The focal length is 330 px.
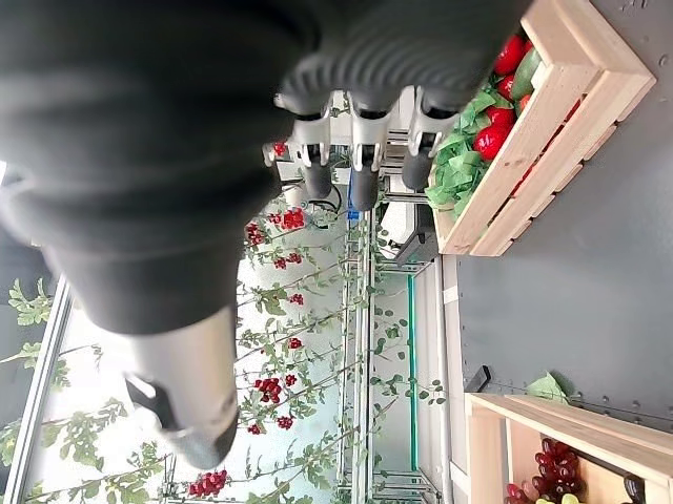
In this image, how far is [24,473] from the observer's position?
773mm

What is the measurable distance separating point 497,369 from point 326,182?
21.85 inches

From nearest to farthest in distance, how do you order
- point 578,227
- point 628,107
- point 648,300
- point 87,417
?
point 648,300 < point 628,107 < point 578,227 < point 87,417

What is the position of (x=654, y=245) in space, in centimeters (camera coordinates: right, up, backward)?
(34.3, 2.4, -34.1)

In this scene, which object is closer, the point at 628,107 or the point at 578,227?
the point at 628,107

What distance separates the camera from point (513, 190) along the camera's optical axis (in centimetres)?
50.0

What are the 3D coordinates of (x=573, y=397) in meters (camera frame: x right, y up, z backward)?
(0.311, -0.160, -0.411)

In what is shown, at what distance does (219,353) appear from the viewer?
0.070m

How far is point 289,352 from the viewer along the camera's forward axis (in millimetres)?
989

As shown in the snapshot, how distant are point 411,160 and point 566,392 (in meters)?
0.431

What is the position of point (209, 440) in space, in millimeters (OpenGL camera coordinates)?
(-25, -38, -74)

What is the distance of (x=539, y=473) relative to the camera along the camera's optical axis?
38.0cm

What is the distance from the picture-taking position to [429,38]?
69mm

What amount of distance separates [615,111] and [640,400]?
0.321 metres

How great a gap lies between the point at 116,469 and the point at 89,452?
7.9cm

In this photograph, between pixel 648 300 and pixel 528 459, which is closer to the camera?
pixel 648 300

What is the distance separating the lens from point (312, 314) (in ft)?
3.375

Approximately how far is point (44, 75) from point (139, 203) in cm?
1.8

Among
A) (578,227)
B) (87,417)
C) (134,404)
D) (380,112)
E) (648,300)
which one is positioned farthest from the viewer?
(87,417)

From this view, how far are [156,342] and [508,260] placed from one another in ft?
2.135

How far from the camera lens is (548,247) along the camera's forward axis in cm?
50.0

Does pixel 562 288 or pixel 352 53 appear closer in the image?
pixel 352 53

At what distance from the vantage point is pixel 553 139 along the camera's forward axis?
431mm
